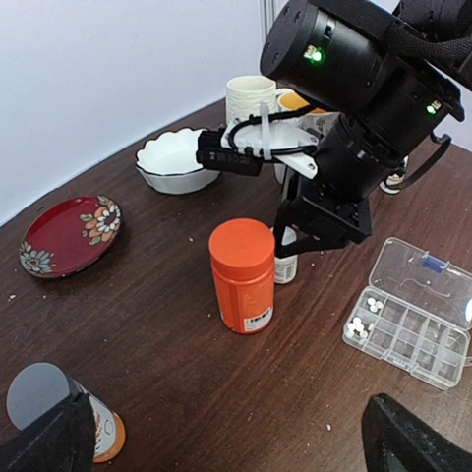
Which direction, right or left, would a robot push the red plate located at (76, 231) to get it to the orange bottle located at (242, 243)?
right
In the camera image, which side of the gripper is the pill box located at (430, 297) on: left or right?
right
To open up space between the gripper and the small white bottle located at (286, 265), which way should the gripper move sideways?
left
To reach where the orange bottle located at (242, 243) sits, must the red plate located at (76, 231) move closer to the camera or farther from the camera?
closer
